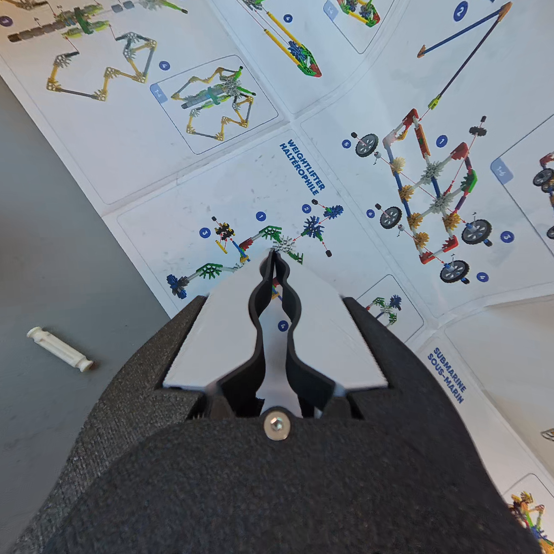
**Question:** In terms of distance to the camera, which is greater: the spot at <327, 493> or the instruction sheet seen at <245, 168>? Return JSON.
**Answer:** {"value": "instruction sheet seen at <245, 168>"}

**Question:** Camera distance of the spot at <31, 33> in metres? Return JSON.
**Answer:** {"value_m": 0.143}

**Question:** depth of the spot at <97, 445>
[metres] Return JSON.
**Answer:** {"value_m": 0.052}

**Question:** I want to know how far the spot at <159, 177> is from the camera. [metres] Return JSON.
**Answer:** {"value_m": 0.148}

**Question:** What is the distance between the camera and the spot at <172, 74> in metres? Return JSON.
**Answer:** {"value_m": 0.158}

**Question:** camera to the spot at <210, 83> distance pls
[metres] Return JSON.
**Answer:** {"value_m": 0.162}

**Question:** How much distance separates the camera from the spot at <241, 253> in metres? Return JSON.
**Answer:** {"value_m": 0.151}

